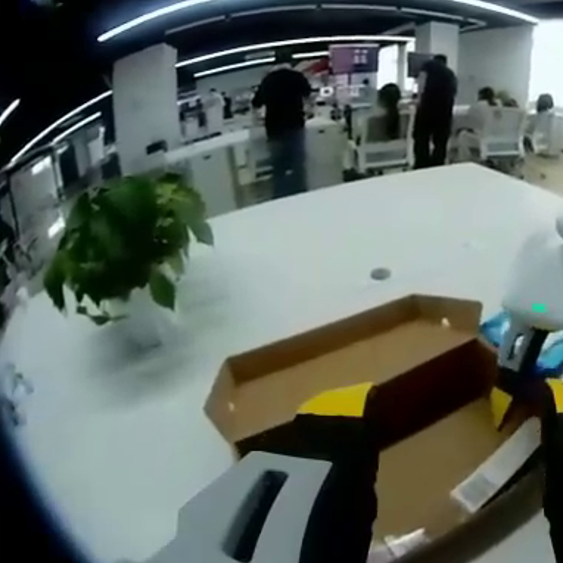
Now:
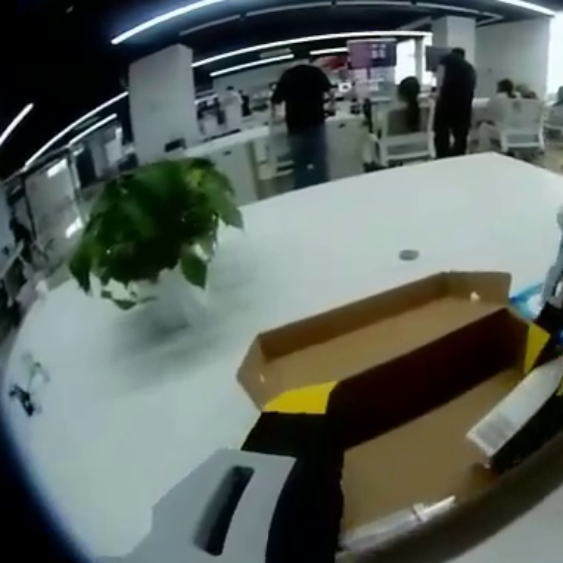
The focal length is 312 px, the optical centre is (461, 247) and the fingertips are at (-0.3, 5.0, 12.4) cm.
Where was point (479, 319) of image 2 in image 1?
[451, 349]
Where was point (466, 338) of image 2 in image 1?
[435, 369]
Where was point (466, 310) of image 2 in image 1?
[437, 336]
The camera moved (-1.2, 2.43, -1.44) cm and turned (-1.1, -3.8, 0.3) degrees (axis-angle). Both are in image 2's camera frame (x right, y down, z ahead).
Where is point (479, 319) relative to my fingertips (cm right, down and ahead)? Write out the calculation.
Same point in image 1: (451, 349)
Lens distortion: too large to triangulate
Depth by eye ≈ 33.7 cm
Right of the camera = (x − centre x) × depth ÷ focal length = (479 − 461) × 33.7 ÷ 312 = 1.9 cm
Down from the camera = (y − centre y) × depth ÷ focal length = (319 − 247) × 33.7 ÷ 312 = 7.8 cm
From the fingertips = (right, down, depth) − fingertips = (1.9, 7.8, 33.7) − (-0.3, 5.0, 12.4) = (2.2, 2.8, 21.3) cm
Between the fingers? no
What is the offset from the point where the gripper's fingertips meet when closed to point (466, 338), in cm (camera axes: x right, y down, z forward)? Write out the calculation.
Same point in image 1: (435, 369)
Lens distortion: too large to triangulate
Depth by eye ≈ 33.4 cm
Right of the camera ≈ 0.6 cm
Down from the camera ≈ 9.9 cm
From the fingertips = (right, down, depth) − fingertips = (0.6, 9.9, 33.4) − (-0.3, 5.0, 12.4) = (0.9, 4.9, 21.0) cm
Between the fingers? no
